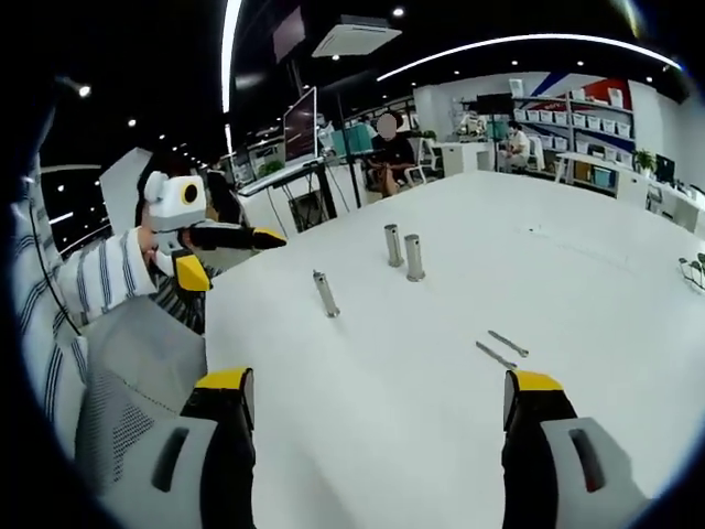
nearer of the surface at x=480, y=311 and the surface at x=343, y=268: the surface at x=480, y=311
estimated depth of the surface at x=393, y=380: 19.5cm
range to the surface at x=556, y=317: 19.6cm
